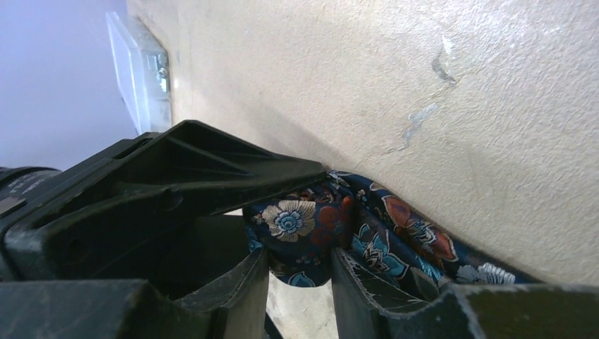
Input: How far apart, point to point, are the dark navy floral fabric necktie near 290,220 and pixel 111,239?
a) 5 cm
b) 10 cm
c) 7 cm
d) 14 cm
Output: c)
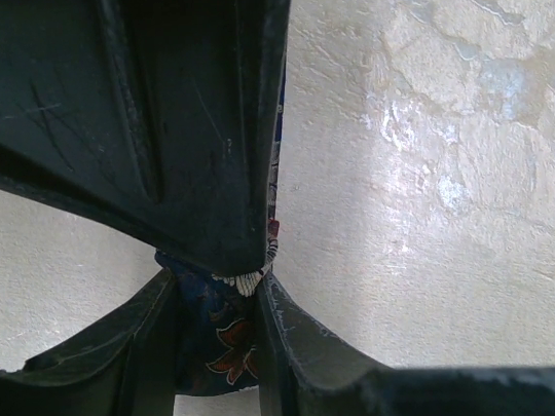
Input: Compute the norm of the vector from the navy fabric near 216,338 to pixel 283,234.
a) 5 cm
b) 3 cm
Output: a)
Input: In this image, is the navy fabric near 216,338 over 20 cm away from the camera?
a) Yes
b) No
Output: b)
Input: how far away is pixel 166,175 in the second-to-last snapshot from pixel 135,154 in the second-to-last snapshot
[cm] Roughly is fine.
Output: 2 cm
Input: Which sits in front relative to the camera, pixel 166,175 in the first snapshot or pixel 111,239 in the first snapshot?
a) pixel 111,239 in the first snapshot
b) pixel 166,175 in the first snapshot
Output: a)
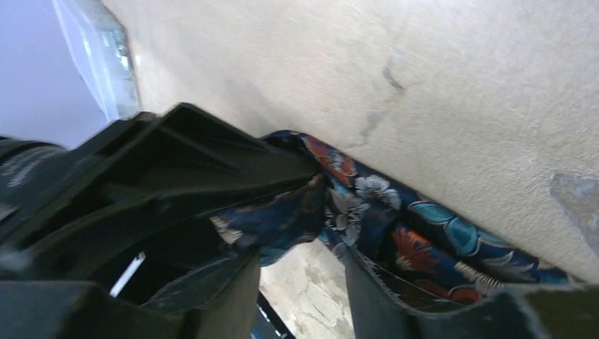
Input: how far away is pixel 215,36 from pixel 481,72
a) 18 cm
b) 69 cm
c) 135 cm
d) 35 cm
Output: a)
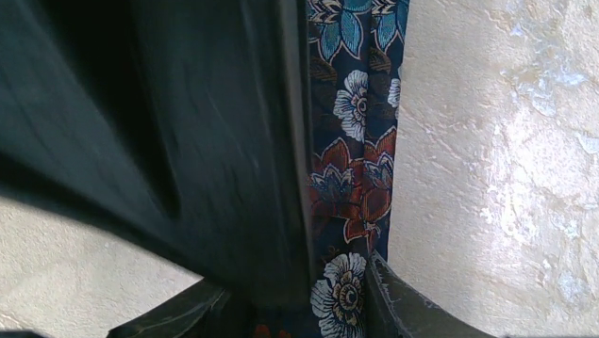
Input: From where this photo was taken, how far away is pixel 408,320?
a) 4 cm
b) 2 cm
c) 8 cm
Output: c)
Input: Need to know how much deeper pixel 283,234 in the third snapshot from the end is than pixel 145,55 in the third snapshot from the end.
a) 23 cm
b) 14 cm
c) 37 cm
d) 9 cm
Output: d)
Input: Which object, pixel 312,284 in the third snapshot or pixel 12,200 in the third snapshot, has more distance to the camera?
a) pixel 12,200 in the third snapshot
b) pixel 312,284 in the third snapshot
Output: b)
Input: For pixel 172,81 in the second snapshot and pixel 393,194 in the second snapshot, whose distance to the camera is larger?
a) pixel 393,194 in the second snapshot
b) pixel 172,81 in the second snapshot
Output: a)
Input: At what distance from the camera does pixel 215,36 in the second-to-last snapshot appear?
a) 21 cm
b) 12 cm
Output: a)
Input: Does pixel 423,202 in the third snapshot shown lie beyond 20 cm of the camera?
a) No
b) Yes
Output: a)
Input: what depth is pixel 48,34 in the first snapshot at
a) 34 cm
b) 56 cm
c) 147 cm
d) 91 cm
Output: b)
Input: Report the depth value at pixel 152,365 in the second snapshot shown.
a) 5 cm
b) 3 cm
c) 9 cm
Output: c)
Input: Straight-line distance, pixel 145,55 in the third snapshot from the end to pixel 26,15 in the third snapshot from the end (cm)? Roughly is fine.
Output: 2 cm
